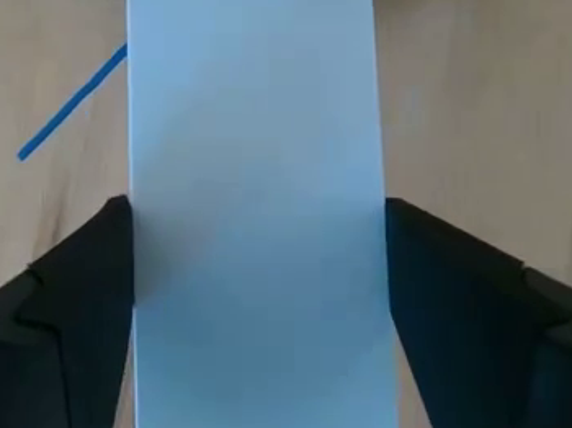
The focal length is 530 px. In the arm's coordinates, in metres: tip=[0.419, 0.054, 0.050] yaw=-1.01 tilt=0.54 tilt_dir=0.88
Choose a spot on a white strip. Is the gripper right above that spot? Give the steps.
White strip: at (265, 363)
Going straight down, the gripper lands at: (261, 232)
Error right in the image ≈ 0.002 m
Error up in the image ≈ -0.023 m
Image right, in the arm's axes = (cos(yaw), sin(yaw)) = (cos(-1.01), sin(-1.01)) = (0.532, -0.847)
Image up, in the arm's axes = (-sin(yaw), cos(yaw)) = (0.847, 0.532)
Move = error right × image right + error up × image up = 0.002 × (0.532, -0.847) + (-0.023) × (0.847, 0.532) = (-0.018, -0.014) m
New position = tip + move = (0.419, 0.054) + (-0.018, -0.014) = (0.401, 0.040) m
Distance to move = √((-0.018)² + (-0.014)²) = 0.023 m
Lined up (within 0.02 m)? 0.023 ≥ 0.02, so no
